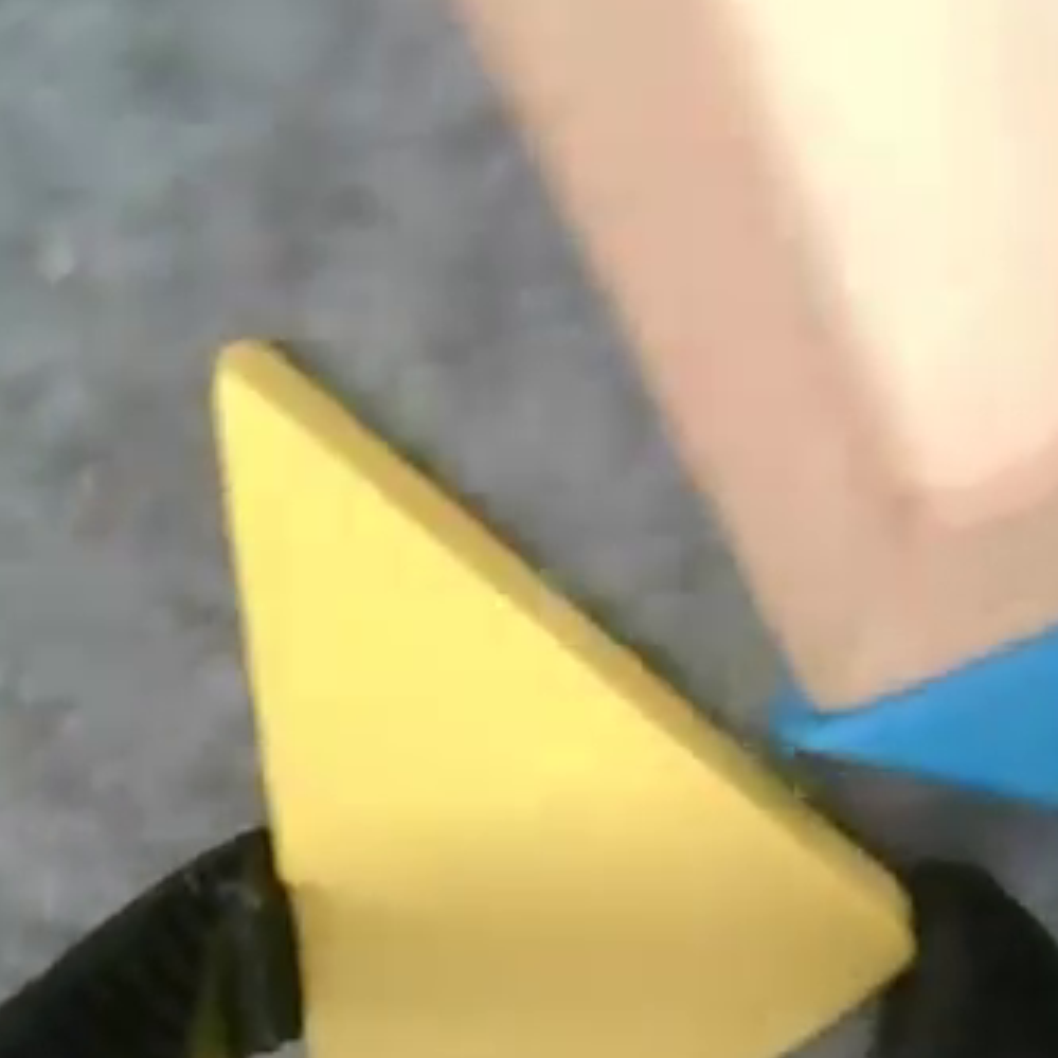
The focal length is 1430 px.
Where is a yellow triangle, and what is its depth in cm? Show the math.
Pixel: (576, 916)
Edges: (278, 848), (768, 776)
Span in pixels = √((768 − 278)² + (848 − 776)²) = 495 px
Actual span ≈ 3.8 cm
Distance from the camera = focal length × actual span ÷ span in pixels = 1430 × 3.8 ÷ 495 = 11.0 cm
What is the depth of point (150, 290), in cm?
9.7
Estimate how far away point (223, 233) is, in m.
0.094
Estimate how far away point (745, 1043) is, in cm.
11.2
